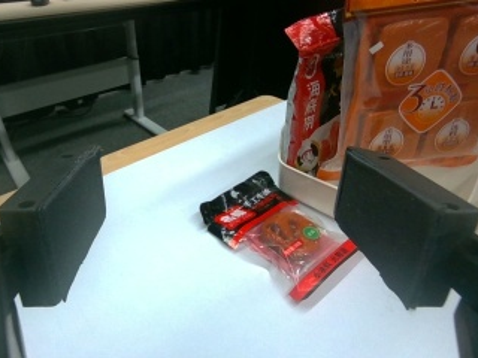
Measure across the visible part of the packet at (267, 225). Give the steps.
True span ≈ 15.0 cm
Endpoints: (226, 192), (328, 275)
Span in the image = √((328 − 226)² + (275 − 192)²) = 132 px
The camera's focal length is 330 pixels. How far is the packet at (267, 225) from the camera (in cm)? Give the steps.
Distance = focal length × true span ÷ span in the image = 330 × 15.0 ÷ 132 = 37.5 cm
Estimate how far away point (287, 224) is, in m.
0.35
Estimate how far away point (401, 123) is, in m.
0.31
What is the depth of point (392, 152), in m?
0.33
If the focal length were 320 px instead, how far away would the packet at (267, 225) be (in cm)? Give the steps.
Distance = focal length × true span ÷ span in the image = 320 × 15.0 ÷ 132 = 36.4 cm
